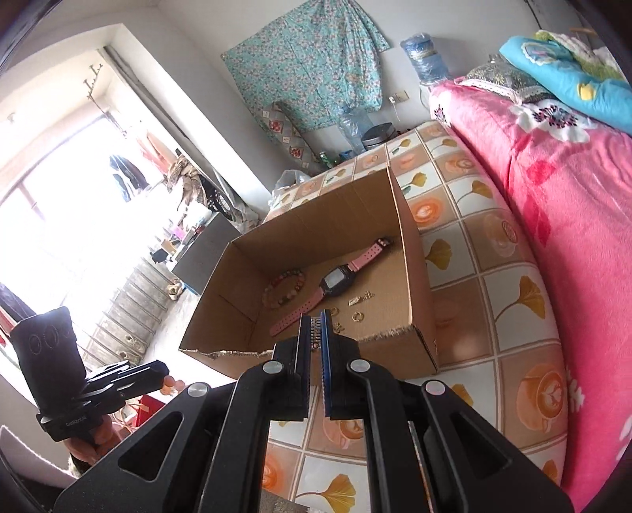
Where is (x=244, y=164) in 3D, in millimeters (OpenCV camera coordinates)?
(-541, -763, 1753)

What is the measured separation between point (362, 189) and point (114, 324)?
257.9 centimetres

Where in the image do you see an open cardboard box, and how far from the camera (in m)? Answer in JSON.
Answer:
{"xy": [418, 343], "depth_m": 0.146}

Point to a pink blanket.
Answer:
[572, 197]

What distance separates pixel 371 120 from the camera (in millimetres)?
1766

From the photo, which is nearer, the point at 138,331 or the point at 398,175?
the point at 398,175

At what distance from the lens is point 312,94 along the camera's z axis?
172.3cm

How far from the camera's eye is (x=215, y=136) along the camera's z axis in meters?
1.590

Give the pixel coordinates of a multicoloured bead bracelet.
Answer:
(284, 290)

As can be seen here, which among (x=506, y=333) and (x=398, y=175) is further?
(x=398, y=175)

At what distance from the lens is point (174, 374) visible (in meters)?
1.354

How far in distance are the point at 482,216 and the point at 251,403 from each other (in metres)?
0.339

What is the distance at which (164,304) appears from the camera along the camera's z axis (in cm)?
227.0

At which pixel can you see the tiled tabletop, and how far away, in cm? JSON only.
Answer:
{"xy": [494, 315], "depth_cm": 18.9}

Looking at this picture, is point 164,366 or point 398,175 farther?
point 398,175

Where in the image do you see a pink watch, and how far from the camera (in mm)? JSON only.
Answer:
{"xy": [336, 281], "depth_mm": 343}

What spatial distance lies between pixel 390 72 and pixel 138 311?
10.553 ft

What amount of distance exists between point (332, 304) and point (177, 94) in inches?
78.20

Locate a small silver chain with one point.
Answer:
(315, 335)

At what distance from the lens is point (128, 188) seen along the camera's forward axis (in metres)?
1.825

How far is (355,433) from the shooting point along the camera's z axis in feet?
0.654

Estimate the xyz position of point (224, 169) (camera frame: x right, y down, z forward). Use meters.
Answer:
(-0.735, -0.765, 1.813)

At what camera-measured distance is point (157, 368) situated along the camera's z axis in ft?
0.495
